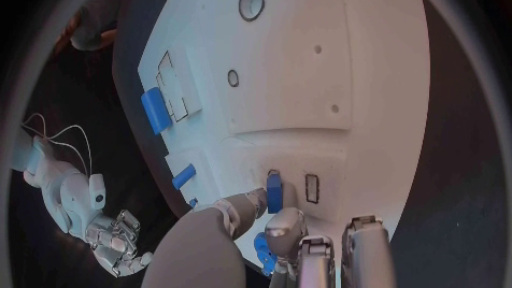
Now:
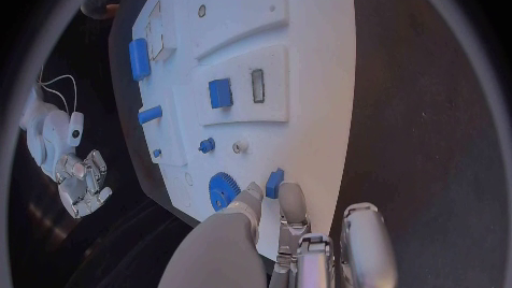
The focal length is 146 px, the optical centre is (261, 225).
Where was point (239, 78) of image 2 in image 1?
[291, 175]
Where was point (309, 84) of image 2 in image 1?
[363, 196]
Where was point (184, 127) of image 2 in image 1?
[223, 186]
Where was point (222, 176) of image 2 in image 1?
[269, 240]
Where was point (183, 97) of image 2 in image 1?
[219, 161]
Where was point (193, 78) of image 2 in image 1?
[230, 149]
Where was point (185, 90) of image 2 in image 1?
[221, 157]
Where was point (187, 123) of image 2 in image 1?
[226, 184]
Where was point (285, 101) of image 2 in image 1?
[339, 208]
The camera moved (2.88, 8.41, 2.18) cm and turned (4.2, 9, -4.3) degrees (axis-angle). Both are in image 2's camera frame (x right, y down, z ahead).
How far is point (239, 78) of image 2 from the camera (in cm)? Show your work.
In image 1: (291, 175)
Lens distortion: too large to triangulate
Estimated depth ≈ 10.9 cm
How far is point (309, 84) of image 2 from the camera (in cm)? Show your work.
In image 1: (363, 196)
Lens distortion: too large to triangulate
Estimated depth ≈ 9.2 cm
